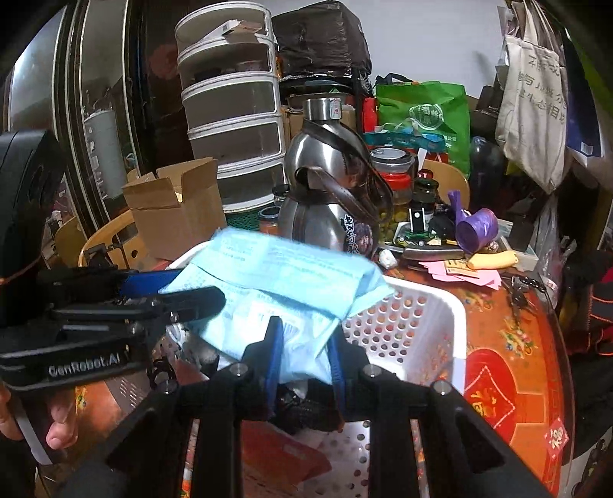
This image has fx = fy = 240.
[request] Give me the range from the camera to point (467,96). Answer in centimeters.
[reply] 68.0
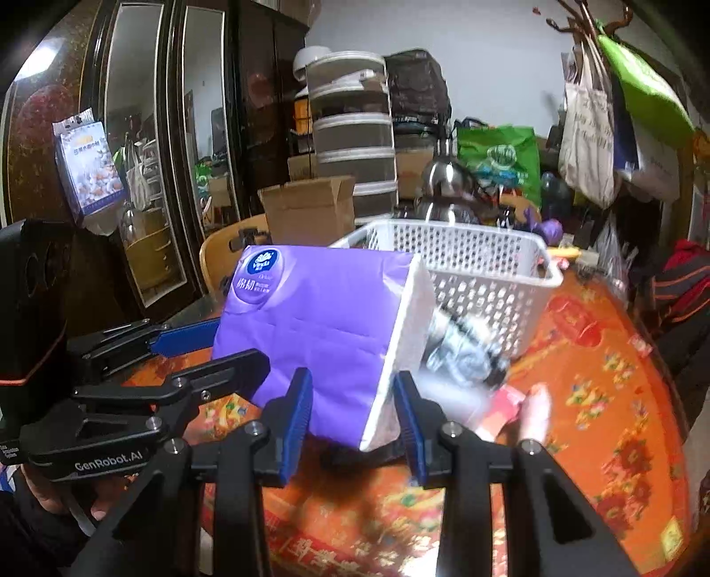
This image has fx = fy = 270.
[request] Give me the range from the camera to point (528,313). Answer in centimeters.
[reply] 26.1
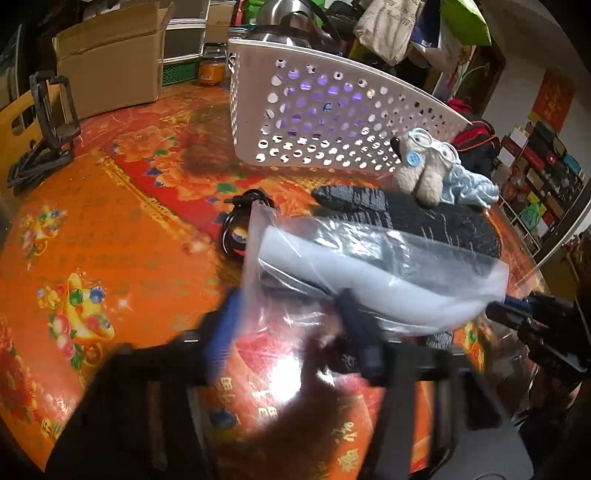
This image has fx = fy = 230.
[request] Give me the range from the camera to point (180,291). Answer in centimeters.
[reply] 12.7
